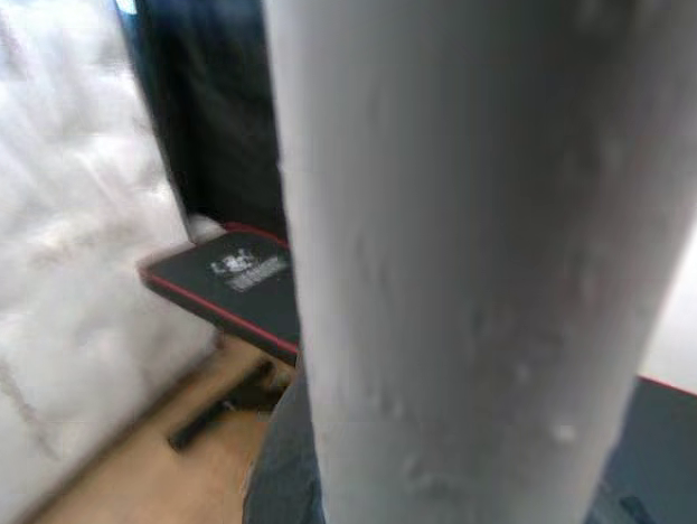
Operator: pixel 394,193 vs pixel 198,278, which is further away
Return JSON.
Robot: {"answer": "pixel 198,278"}
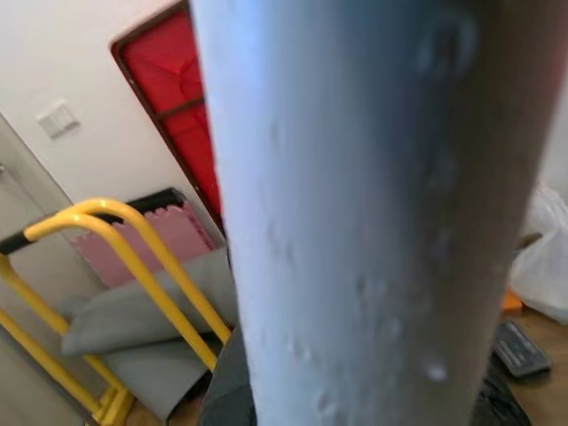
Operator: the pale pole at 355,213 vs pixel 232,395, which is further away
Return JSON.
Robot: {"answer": "pixel 232,395"}
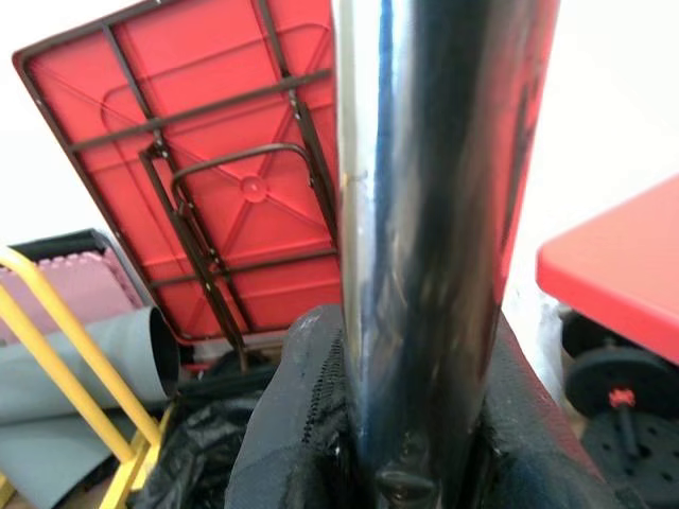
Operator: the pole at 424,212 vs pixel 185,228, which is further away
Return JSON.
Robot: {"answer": "pixel 185,228"}
